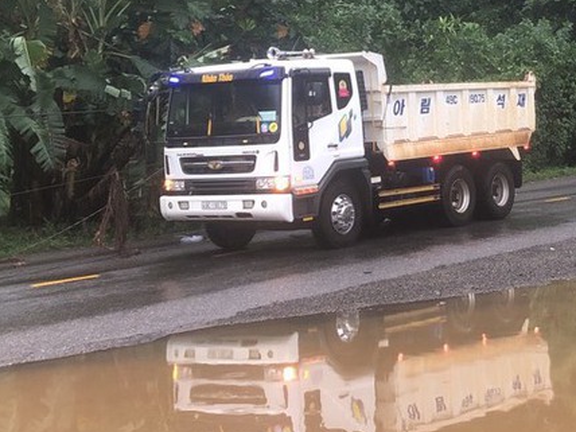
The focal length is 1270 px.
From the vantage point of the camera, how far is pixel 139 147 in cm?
2029

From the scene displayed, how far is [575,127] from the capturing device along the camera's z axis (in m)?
32.1

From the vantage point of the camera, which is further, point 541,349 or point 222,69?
point 222,69

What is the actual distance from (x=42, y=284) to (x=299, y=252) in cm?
364

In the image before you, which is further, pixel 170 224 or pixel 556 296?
pixel 170 224

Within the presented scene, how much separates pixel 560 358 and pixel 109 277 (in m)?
7.36

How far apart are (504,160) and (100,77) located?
6462mm

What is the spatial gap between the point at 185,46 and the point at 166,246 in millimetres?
3726

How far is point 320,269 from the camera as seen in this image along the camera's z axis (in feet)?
50.4

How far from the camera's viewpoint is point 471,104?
780 inches

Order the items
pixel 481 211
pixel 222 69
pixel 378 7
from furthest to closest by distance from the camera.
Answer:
1. pixel 378 7
2. pixel 481 211
3. pixel 222 69

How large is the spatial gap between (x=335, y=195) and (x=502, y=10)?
24185 mm

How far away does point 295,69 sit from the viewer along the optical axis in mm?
16713

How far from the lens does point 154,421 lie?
8.62m

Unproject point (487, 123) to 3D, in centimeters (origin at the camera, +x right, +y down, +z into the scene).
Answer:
(320, -150, 2018)

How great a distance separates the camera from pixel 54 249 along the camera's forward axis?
1935 cm

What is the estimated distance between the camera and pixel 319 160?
55.5ft

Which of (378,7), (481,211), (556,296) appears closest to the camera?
(556,296)

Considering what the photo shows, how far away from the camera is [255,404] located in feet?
29.1

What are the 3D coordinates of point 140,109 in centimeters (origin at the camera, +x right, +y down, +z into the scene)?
(-218, -159, 1958)

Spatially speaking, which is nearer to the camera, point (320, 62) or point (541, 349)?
point (541, 349)

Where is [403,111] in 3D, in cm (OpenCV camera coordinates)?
(167, -153, 1843)

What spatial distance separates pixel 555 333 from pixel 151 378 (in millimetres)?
3452
